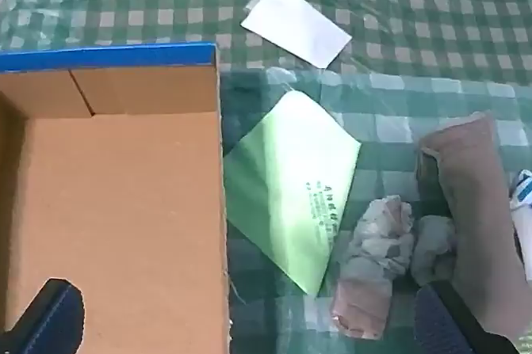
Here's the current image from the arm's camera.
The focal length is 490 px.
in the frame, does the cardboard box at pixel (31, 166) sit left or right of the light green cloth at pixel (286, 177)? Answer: Left.
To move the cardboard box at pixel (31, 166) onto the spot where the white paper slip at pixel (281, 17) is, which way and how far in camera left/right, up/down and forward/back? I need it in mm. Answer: Right by 272 mm, up by 272 mm, forward by 469 mm.
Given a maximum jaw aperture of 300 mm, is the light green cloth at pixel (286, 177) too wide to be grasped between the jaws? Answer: No.
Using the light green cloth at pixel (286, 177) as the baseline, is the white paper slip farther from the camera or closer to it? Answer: Farther.
